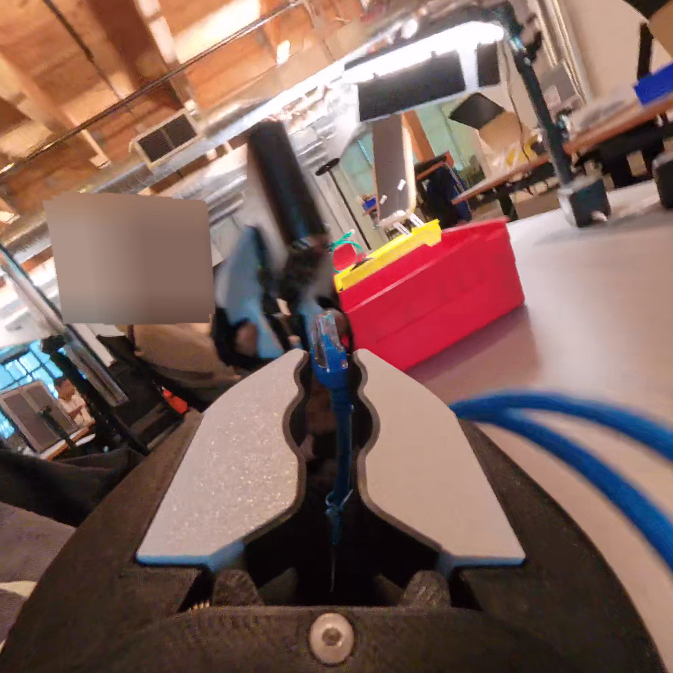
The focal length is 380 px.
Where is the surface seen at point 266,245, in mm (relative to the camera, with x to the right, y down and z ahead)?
(-33, -42, 185)

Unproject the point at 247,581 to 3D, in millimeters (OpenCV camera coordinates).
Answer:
(-14, 39, 55)

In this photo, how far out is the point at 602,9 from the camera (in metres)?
4.50

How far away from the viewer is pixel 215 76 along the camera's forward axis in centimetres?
480.5

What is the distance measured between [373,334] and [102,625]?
1.344ft

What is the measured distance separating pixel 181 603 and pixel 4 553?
0.873 ft

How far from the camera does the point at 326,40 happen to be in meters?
4.68

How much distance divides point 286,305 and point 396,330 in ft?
0.71

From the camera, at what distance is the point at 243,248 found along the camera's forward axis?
19.9 centimetres

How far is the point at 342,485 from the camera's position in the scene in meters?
0.15

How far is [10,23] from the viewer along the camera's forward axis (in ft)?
10.07

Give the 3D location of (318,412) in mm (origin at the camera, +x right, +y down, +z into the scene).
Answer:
(-11, 49, 232)

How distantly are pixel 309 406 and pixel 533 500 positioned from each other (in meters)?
0.17

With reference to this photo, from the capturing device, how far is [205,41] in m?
4.49

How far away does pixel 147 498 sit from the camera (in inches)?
2.74

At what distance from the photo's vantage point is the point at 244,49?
15.845 ft
